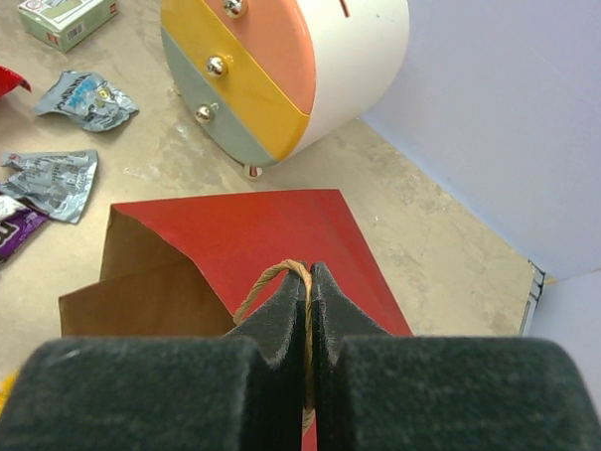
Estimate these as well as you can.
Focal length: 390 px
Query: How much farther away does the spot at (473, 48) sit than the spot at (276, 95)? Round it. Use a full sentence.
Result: From the viewpoint, the spot at (473, 48) is farther than the spot at (276, 95) by approximately 12cm.
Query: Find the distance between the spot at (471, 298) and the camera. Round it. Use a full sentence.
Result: The range from the camera to the spot at (471, 298) is 58cm.
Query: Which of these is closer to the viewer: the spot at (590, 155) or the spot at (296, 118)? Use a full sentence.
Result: Of the spot at (590, 155) and the spot at (296, 118), the camera is closer to the spot at (296, 118).
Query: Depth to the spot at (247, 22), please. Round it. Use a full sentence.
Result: The distance from the camera to the spot at (247, 22) is 35cm.
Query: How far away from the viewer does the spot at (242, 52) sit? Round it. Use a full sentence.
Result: The estimated depth of the spot at (242, 52) from the camera is 38cm.
